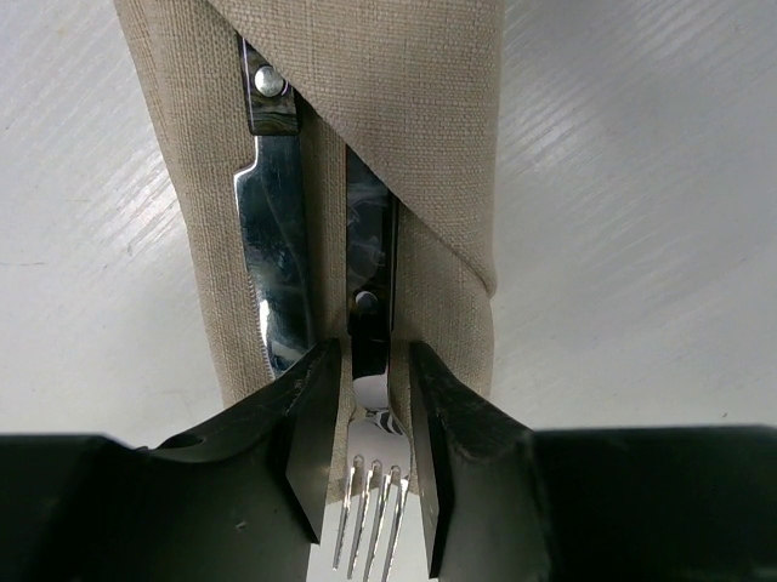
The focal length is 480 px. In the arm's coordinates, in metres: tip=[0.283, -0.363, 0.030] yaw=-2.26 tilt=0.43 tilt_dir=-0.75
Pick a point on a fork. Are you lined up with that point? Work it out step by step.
Fork: pixel (379, 454)
Spot straight below the gripper: (373, 349)
Offset right in the image ≈ 0.001 m
Offset up in the image ≈ -0.041 m
Image right, in the arm's axes = (cos(yaw), sin(yaw)) = (cos(-2.26), sin(-2.26)) = (-0.636, -0.772)
Image up, in the arm's axes = (-sin(yaw), cos(yaw)) = (0.772, -0.636)
Move = offset right * image right + offset up * image up = 0.001 * (-0.636, -0.772) + (-0.041) * (0.772, -0.636) = (-0.032, 0.025) m
Goal = tip + move = (0.283, -0.363) + (-0.032, 0.025) = (0.251, -0.338) m
Distance to move = sqrt((-0.032)^2 + 0.025^2) = 0.041 m
Lined up (within 0.02 m)? 0.041 >= 0.02, so no
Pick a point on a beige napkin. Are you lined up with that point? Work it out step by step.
Beige napkin: pixel (397, 75)
Spot straight below the gripper: (373, 349)
Offset right in the image ≈ 0.008 m
Offset up in the image ≈ 0.079 m
Image right, in the arm's axes = (cos(yaw), sin(yaw)) = (cos(-2.26), sin(-2.26)) = (-0.636, -0.772)
Image up, in the arm's axes = (-sin(yaw), cos(yaw)) = (0.772, -0.636)
Move = offset right * image right + offset up * image up = 0.008 * (-0.636, -0.772) + 0.079 * (0.772, -0.636) = (0.056, -0.056) m
Goal = tip + move = (0.283, -0.363) + (0.056, -0.056) = (0.339, -0.419) m
Distance to move = sqrt(0.056^2 + (-0.056)^2) = 0.079 m
Lined up (within 0.02 m)? 0.079 >= 0.02, so no
